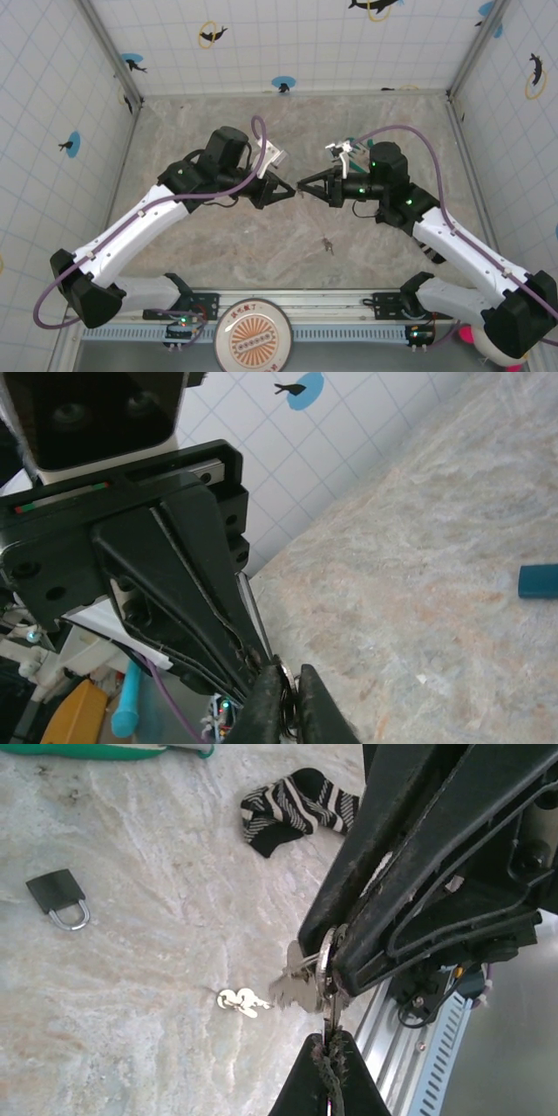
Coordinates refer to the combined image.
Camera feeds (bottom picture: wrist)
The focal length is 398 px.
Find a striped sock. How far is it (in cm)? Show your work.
Pixel: (298, 805)
Opposite edges: (289, 774), (307, 835)
Apparent size = √((307 − 289)² + (835 − 774)²) = 64 px
True size ≈ 8.0 cm
Depth = focal length × true size ÷ apparent size = 398 × 8.0 ÷ 64 = 49.8 cm
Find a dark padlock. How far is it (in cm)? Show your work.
Pixel: (58, 897)
Opposite edges: (45, 874), (80, 929)
Apparent size = √((80 − 45)² + (929 − 874)²) = 65 px
True size ≈ 5.0 cm
Depth = focal length × true size ÷ apparent size = 398 × 5.0 ÷ 65 = 30.6 cm
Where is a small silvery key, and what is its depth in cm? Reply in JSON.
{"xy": [332, 1022], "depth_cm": 9.2}
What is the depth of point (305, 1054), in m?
0.08
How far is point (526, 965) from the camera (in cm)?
61.3
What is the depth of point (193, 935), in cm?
36.8
